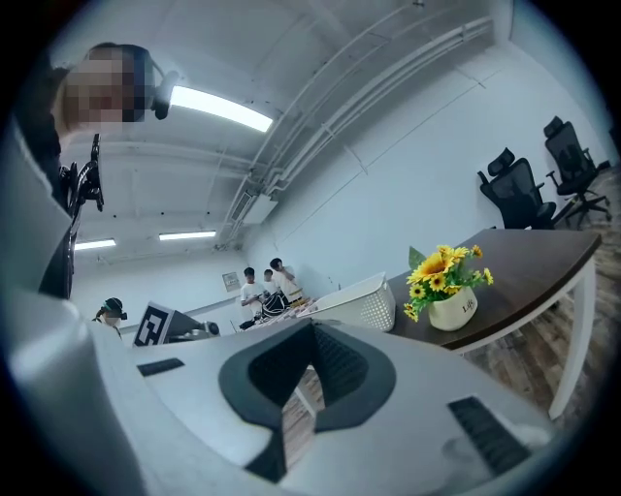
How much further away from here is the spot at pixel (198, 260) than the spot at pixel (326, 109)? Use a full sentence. The depth gap between the spot at pixel (326, 109) and the farther spot at pixel (198, 260) is 4.8 feet.
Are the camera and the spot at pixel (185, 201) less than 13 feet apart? yep
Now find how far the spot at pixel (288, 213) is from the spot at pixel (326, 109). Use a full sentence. From the spot at pixel (326, 109) to the spot at pixel (288, 213) it is 7.0 feet.
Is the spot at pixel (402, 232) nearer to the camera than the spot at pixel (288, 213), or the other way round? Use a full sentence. Of the spot at pixel (288, 213) and the spot at pixel (402, 232), the one in front from the camera's view is the spot at pixel (402, 232).
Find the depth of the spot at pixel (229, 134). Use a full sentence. From the lens, the spot at pixel (229, 134) is about 6.0 feet away.
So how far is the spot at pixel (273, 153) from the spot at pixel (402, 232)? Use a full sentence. The spot at pixel (273, 153) and the spot at pixel (402, 232) are 8.8 feet apart.
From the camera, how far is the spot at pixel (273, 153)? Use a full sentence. The distance from the camera to the spot at pixel (273, 153) is 8.4 feet.
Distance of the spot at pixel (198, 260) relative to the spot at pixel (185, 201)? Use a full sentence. Taking depth into account, the spot at pixel (185, 201) and the spot at pixel (198, 260) are 5.9 feet apart.
